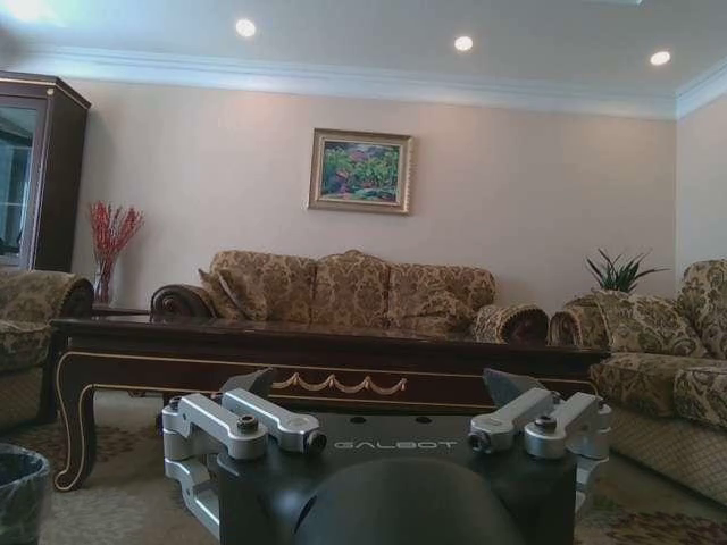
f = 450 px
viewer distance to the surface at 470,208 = 3.44 m.
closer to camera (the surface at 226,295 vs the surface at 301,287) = The surface at 226,295.
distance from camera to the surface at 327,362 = 1.32 m.
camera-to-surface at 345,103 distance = 3.49 m.
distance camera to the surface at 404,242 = 3.40 m.
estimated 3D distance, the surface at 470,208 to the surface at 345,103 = 1.28 m.
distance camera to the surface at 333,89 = 3.48 m.
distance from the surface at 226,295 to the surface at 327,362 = 1.45 m.
